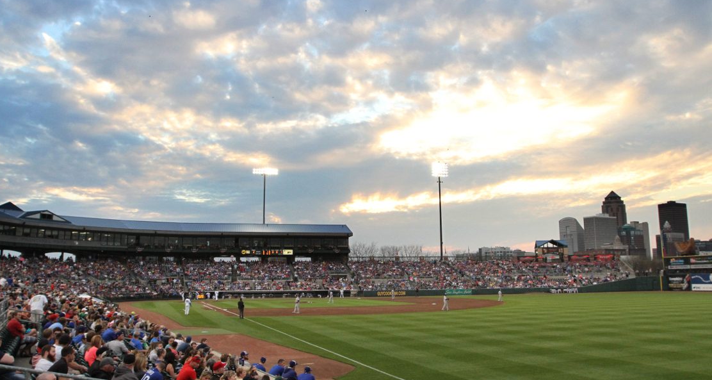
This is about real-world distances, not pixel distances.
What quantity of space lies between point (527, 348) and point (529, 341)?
188 cm

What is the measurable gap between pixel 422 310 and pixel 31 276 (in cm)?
4107

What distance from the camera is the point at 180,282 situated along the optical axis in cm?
6520

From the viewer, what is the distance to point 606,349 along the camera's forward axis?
19.1 m

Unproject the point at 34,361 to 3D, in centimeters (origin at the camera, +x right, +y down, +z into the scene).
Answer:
(-652, 347, 1013)

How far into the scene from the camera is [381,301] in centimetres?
5329

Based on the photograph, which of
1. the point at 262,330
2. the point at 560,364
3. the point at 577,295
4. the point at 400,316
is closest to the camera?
the point at 560,364

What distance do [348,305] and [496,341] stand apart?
83.3ft

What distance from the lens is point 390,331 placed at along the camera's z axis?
1038 inches

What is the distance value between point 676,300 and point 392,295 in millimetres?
29096

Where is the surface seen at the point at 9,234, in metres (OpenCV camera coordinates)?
(-42.65, 5.45, 61.39)

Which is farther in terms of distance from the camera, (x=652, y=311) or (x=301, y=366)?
(x=652, y=311)

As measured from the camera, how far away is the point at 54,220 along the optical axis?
68.0 metres

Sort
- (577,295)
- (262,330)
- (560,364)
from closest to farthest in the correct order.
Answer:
1. (560,364)
2. (262,330)
3. (577,295)

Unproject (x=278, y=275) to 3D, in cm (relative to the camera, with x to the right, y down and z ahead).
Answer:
(-1120, 1228, 7171)

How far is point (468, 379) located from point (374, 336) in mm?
10242

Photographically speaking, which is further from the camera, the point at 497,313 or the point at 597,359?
the point at 497,313

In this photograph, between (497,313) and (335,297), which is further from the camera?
(335,297)

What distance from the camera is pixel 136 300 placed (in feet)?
183

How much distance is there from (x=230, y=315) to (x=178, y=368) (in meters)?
25.8

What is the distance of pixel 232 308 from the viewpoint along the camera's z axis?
4414 centimetres

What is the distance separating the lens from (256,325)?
102ft

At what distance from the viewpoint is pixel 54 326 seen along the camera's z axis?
45.0ft
